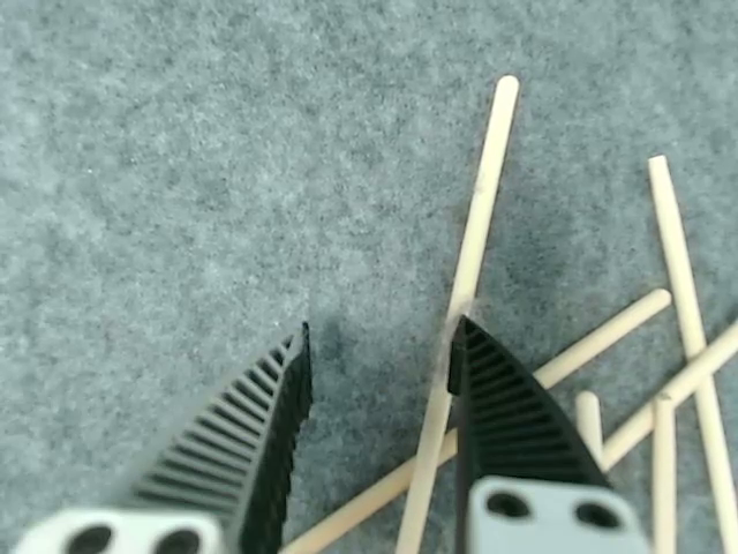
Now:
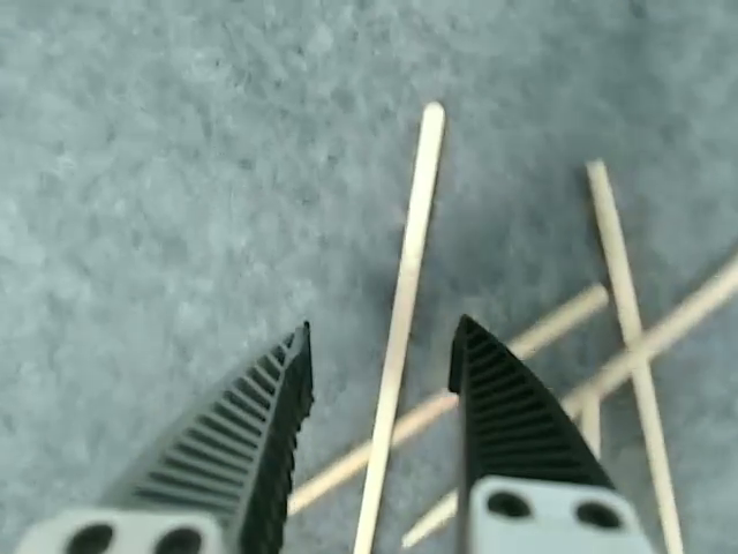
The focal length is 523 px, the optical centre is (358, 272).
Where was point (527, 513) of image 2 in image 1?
on the gripper
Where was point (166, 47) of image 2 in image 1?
out of view
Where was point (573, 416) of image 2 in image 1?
[637, 448]
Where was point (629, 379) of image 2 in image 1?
[694, 403]
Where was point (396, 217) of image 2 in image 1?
[461, 192]
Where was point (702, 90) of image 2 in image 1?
out of view
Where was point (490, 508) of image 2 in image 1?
on the gripper
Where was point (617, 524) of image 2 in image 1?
on the gripper
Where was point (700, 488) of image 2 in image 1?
out of view
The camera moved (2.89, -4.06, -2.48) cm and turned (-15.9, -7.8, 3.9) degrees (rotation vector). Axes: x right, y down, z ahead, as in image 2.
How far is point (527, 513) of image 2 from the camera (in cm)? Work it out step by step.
Same point in image 1: it moves with the camera, so can't triangulate
Depth ≈ 7.5 cm
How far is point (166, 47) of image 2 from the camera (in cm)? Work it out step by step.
Same point in image 1: out of view, so can't triangulate
Depth ≈ 12.3 cm
